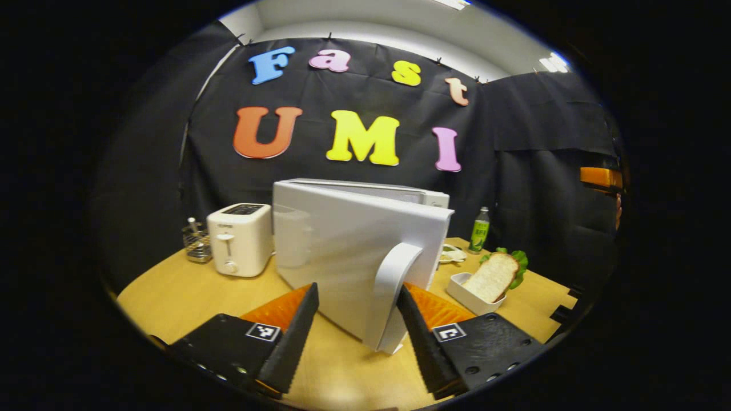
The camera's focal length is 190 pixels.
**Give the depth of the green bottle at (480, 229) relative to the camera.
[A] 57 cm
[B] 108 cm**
[A] 57 cm

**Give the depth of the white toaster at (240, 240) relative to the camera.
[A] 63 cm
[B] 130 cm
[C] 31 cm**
[C] 31 cm

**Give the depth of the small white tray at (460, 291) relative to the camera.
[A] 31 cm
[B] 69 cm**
[A] 31 cm

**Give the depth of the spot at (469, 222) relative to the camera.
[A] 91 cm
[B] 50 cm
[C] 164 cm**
[A] 91 cm

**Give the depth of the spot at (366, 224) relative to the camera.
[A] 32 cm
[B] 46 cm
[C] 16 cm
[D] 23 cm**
[C] 16 cm

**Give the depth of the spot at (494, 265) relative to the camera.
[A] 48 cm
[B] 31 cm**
[B] 31 cm

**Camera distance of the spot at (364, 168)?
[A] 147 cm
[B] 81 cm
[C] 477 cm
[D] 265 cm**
[B] 81 cm

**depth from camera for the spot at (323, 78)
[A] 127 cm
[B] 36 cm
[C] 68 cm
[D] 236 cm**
[C] 68 cm

